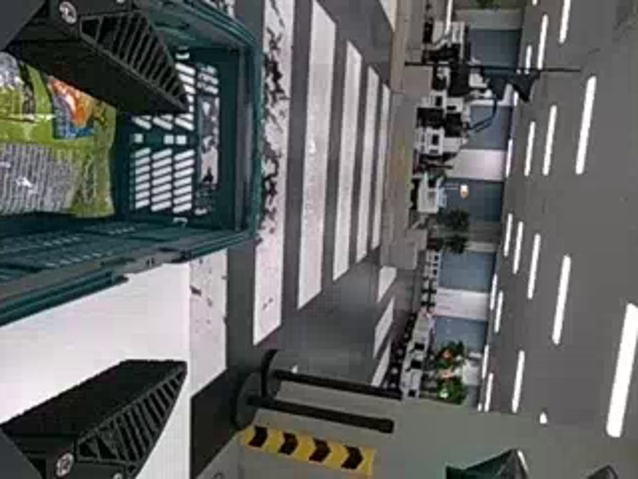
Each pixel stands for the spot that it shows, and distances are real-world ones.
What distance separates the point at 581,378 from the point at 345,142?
3768 mm

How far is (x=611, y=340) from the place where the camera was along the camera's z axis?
3.982 m

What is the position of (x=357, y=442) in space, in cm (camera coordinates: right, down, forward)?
(23.0, 118.3, 250.9)

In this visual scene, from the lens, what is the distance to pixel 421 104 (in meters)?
8.589

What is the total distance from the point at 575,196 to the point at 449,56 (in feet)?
12.487

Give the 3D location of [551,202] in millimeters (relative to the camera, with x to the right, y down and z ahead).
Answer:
(3979, -632, 7118)

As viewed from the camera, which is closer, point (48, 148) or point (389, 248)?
point (48, 148)

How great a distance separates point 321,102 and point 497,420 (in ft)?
8.563

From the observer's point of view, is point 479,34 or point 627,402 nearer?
point 627,402

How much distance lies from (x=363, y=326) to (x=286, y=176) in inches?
141.95

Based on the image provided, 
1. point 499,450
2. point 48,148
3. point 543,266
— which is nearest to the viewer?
point 48,148

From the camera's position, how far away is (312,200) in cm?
338.3

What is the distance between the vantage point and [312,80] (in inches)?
122.61

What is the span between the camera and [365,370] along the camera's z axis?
6.574 m

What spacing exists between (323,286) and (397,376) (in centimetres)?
586.1

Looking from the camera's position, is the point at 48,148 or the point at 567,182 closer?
the point at 48,148

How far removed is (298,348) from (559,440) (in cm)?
190.4

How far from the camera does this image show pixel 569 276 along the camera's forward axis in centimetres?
562.2

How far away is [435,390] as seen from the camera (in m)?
10.034

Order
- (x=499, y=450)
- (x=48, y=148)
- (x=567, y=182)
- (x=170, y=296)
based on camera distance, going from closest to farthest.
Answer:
(x=48, y=148) < (x=170, y=296) < (x=499, y=450) < (x=567, y=182)

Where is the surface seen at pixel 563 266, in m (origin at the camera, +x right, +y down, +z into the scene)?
(3.468, 0.384, 5.890)

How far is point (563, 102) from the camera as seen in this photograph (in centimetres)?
694.5

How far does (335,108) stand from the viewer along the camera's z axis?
373.5 centimetres
